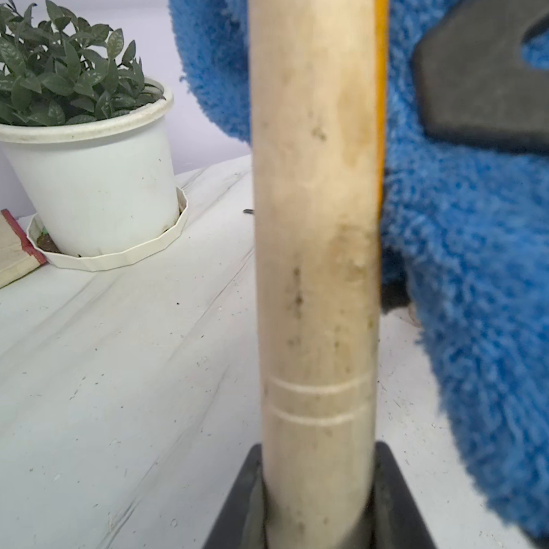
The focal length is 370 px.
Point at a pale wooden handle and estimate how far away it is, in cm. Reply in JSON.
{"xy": [312, 12], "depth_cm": 5.2}
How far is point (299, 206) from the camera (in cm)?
5.7
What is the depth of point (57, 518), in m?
0.218
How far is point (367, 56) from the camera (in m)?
0.055
